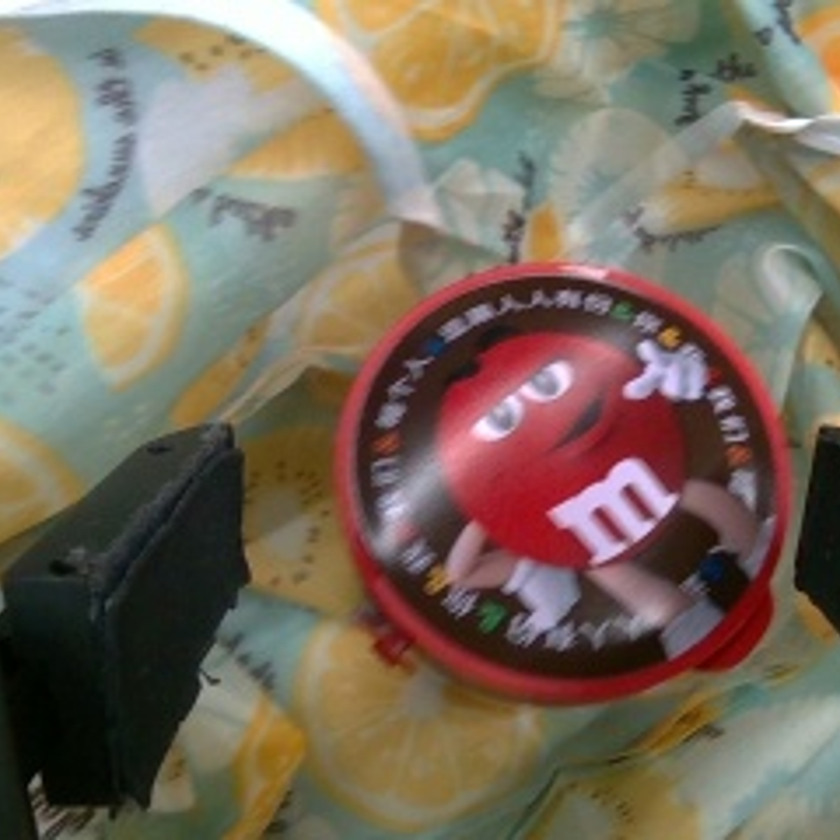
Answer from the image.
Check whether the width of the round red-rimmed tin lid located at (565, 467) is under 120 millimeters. Yes.
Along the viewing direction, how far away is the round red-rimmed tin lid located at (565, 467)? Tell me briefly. It's roughly 103 millimeters from the lens.
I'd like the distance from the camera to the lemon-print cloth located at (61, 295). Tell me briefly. It's 123 millimeters away.
